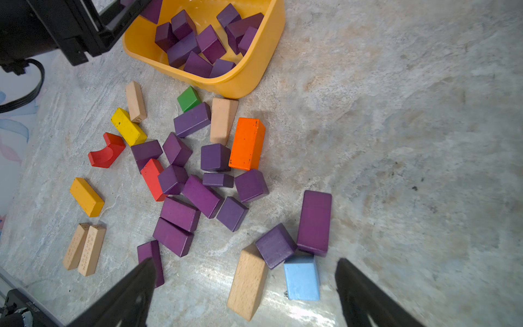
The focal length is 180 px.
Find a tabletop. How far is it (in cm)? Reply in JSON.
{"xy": [396, 141], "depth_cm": 20.4}
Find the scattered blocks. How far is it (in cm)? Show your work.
Location: (202, 195)
Edge pixels: (185, 183), (218, 210)
Size in the image = √((218 - 185)² + (210 - 183)²) = 43 px
Physical size ≈ 6.5 cm
Distance from the camera = focal length × physical size / size in the image = 180 × 6.5 / 43 = 27.2 cm
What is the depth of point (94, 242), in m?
0.330
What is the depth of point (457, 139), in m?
0.186
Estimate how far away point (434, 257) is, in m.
0.179
